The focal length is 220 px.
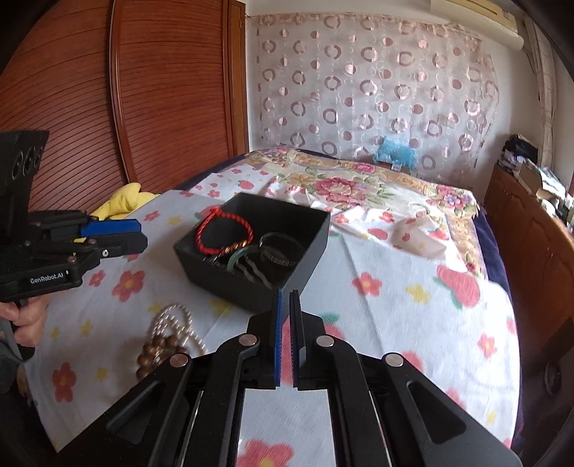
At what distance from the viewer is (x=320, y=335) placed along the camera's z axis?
0.083 meters

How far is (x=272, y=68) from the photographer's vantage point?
5.401ft

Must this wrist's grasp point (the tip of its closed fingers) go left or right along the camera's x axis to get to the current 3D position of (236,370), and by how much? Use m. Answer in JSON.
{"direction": "left", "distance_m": 0.017}

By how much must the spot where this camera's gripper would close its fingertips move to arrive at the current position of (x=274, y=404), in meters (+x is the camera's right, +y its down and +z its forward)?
(-0.010, 0.093, 0.013)

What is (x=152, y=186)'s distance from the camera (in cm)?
86.7

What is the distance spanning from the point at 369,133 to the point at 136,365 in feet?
6.895

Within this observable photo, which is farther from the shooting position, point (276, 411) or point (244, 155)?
point (244, 155)

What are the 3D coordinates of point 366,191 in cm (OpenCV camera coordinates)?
(39.9, -25.2, 103.3)

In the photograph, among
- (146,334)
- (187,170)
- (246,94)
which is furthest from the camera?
(246,94)

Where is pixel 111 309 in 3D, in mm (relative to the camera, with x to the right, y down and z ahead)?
(-217, 84, 202)

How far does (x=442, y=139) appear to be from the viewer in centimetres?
138.1

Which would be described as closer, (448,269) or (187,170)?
(448,269)

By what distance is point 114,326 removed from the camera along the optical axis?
18.4 centimetres

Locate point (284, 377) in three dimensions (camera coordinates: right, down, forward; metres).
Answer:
(-0.001, 0.114, 0.161)

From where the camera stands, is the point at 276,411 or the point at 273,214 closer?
the point at 276,411

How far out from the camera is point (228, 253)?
0.835ft

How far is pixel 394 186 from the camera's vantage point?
1.070 meters

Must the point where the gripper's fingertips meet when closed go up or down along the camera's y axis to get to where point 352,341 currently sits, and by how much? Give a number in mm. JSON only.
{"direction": "down", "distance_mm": 56}

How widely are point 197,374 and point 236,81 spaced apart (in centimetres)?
234.0

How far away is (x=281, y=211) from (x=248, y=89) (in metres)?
2.256

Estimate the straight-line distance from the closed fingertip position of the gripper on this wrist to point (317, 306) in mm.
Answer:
98

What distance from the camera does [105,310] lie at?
0.199 metres

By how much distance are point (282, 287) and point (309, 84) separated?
209.0cm

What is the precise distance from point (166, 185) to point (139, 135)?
11.74 inches

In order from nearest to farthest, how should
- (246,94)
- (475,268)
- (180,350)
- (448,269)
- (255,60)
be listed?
(180,350), (448,269), (475,268), (255,60), (246,94)

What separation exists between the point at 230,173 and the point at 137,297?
0.917 meters

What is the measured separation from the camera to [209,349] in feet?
0.589
